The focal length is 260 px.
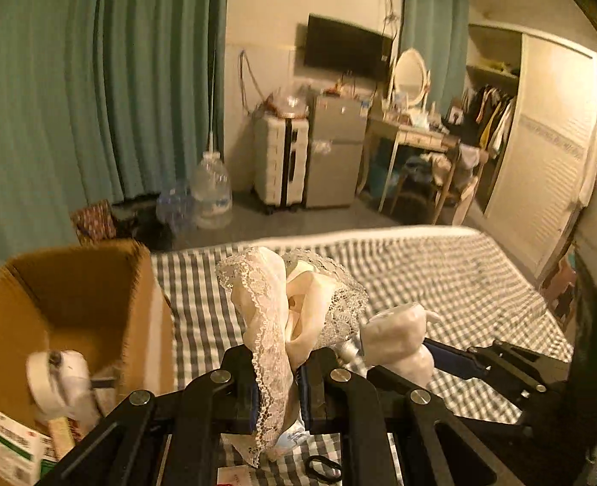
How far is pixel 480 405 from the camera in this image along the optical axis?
26.1 centimetres

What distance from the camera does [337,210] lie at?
1904 millimetres

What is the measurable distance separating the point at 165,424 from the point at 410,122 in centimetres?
213.5

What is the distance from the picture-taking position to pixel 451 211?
1659mm

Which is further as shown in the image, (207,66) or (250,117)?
(250,117)

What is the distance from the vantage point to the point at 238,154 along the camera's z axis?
184.3cm

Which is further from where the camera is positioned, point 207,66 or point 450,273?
point 207,66

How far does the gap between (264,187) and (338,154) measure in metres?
0.54

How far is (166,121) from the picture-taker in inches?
61.60

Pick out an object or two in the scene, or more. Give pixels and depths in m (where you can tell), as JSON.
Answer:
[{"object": "cream lace cloth", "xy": [275, 308]}, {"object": "checked cloth", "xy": [437, 274], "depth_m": 0.473}, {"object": "white roll", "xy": [57, 377]}, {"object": "cardboard box", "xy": [69, 308], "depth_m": 0.247}, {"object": "green-and-white carton", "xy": [16, 450]}]

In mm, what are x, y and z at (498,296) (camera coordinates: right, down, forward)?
(435, 104, 440)

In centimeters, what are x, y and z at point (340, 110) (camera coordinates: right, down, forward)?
(27.9, -84.0, 150.9)

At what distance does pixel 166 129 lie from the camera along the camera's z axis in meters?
1.59

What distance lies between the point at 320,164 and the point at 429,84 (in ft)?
4.46

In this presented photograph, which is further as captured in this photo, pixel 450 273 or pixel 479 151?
pixel 479 151

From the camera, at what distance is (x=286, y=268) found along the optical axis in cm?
9.7

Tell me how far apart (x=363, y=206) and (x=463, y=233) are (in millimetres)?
1400

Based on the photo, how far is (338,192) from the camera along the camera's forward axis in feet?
6.08
